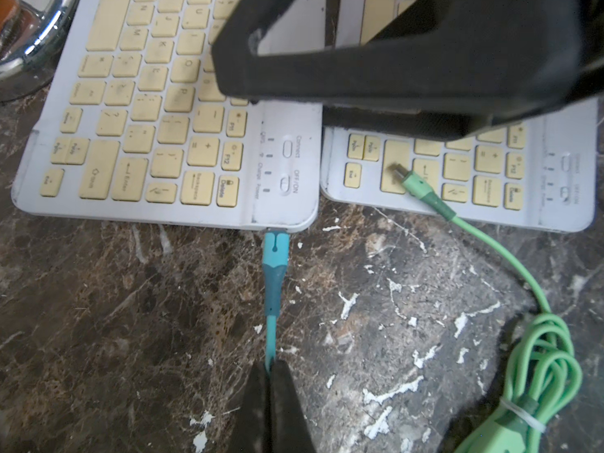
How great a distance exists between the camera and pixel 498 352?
167 mm

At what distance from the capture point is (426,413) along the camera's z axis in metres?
0.162

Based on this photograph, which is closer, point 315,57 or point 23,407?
point 315,57

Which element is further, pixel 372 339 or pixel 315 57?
pixel 372 339

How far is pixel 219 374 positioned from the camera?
0.514 feet

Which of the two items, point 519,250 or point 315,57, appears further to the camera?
point 519,250

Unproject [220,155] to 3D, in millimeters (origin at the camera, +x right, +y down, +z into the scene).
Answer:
(-50, -40, 158)

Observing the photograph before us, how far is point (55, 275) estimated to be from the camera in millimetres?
156

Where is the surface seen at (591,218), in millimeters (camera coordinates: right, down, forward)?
(154, -5, 170)

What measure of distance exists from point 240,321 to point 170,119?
0.122 m

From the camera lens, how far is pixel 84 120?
0.511 ft

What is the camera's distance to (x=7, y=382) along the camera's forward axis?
0.149 meters

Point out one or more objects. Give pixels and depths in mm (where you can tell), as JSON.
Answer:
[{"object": "teal cable", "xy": [271, 281]}, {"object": "wireless keyboard", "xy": [154, 124], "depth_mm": 158}, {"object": "green cable", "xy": [554, 328]}]

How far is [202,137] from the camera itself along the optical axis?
159 millimetres

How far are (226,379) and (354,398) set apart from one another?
0.073 meters

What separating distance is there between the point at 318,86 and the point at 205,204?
10.6 cm

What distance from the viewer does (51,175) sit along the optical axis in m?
0.149

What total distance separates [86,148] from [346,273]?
0.567 feet
